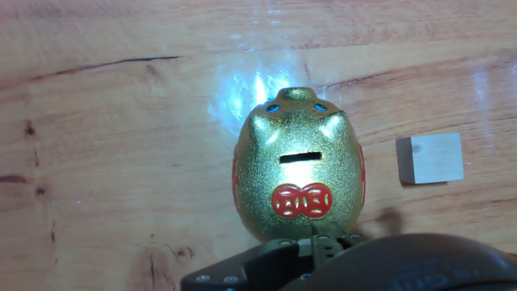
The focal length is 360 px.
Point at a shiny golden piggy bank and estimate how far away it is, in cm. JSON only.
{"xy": [299, 169], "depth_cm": 30.8}
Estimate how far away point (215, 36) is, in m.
0.432
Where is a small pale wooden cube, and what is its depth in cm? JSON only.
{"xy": [430, 157], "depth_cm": 37.6}
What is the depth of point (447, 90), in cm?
42.6
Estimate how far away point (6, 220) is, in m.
0.435
